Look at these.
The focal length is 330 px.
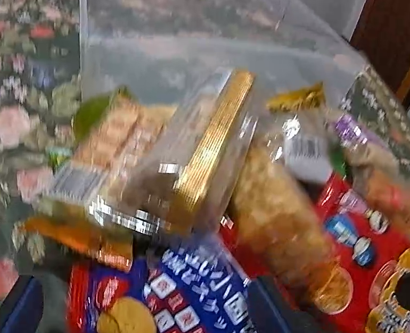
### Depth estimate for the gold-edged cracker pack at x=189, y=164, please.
about 12.9 cm

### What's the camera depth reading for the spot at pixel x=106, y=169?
about 14.2 cm

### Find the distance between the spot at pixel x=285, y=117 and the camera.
about 22.7 cm

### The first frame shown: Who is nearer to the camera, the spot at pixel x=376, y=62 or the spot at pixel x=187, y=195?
the spot at pixel x=187, y=195

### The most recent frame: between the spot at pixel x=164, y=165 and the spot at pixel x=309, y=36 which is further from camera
the spot at pixel x=309, y=36

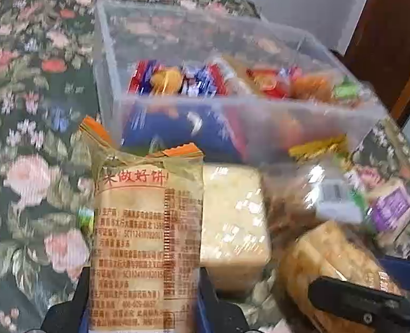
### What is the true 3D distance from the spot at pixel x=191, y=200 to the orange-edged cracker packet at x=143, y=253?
about 2.4 cm

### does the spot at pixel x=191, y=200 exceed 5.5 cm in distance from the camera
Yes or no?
yes

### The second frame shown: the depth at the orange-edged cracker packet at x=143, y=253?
about 9.1 cm

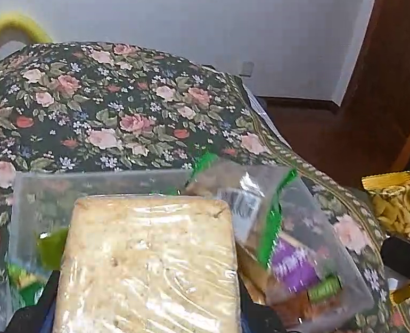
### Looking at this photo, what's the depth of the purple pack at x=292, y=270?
about 19.6 cm

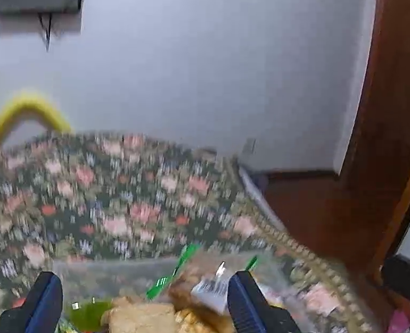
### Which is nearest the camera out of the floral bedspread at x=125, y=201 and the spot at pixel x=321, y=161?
the floral bedspread at x=125, y=201

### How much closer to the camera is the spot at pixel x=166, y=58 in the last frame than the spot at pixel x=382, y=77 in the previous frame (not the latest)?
28.5 cm

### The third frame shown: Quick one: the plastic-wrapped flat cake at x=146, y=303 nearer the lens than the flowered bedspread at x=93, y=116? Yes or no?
yes

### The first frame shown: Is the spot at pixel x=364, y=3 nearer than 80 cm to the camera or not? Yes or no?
no

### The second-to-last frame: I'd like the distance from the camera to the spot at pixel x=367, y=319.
about 28.5 cm

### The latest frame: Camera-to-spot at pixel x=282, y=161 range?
about 223.1 cm

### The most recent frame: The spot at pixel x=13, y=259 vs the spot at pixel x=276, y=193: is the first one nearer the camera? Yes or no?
yes

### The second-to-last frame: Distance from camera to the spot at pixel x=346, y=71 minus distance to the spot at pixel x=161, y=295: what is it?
about 207.8 cm

